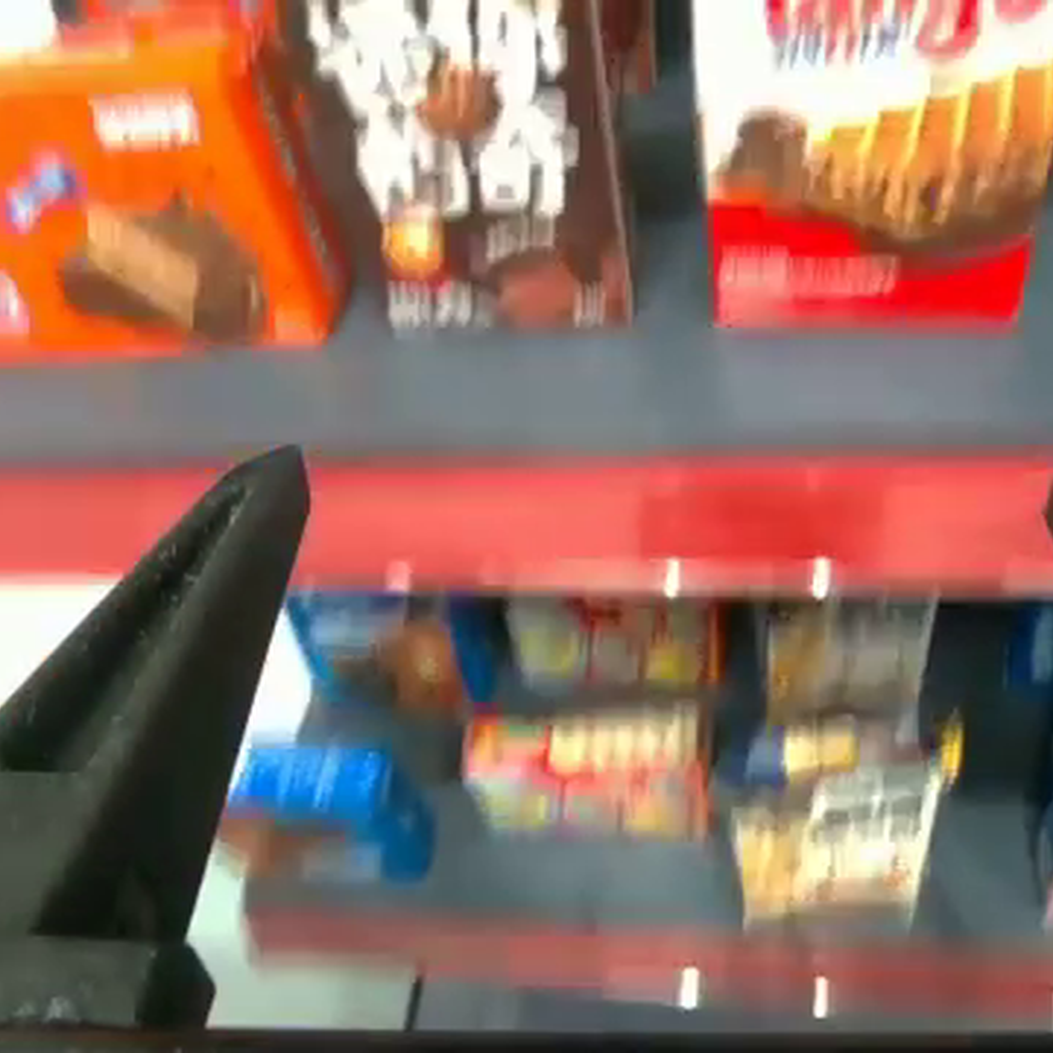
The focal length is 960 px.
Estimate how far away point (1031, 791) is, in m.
0.631
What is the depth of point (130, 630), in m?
0.093
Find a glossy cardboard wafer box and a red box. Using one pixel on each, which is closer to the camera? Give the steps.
Glossy cardboard wafer box: at (59, 209), depth ≈ 31.7 cm
Red box: at (878, 100), depth ≈ 25.7 cm
Depths: 25.7 < 31.7
Closer to the camera: red box
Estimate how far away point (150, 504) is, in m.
0.331
